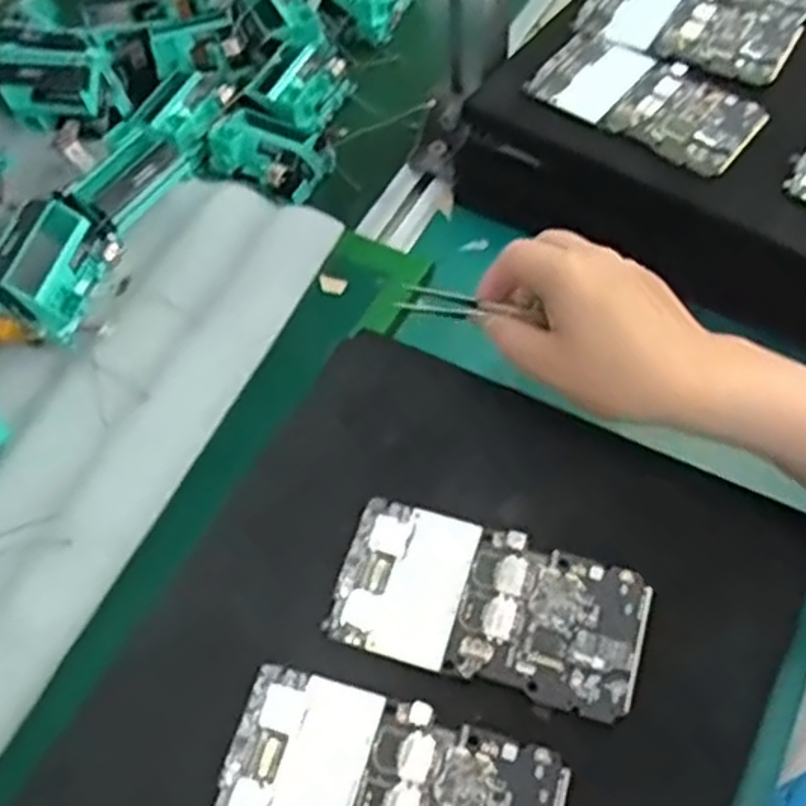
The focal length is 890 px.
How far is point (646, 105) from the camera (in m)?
0.530
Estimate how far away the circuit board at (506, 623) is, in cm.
38.0
